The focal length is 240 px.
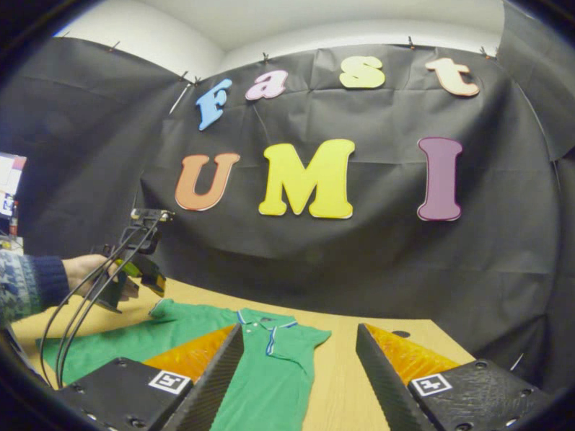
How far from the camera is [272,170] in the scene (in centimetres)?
85.4

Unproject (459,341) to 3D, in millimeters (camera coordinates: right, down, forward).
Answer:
(549, 459, 478)

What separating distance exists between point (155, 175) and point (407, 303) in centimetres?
126.3

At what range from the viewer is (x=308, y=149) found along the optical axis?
811 millimetres

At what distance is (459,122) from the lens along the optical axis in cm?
58.1

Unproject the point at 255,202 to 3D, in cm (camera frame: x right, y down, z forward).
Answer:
(-11.8, -5.4, 85.4)

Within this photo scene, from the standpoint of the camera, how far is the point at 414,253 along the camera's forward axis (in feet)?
2.082

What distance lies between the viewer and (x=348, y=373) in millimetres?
329

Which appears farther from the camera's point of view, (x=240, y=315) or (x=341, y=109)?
(x=341, y=109)

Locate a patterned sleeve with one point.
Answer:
(9,285)

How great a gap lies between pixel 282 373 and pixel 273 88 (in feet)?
3.923

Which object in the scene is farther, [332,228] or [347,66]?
[347,66]

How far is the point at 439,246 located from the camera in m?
0.598

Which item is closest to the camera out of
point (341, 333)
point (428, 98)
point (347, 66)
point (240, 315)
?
point (341, 333)

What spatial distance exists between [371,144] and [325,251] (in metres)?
0.439

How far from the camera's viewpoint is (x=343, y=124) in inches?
30.46

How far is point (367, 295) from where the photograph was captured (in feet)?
2.239

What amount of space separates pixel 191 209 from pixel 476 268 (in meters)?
1.097
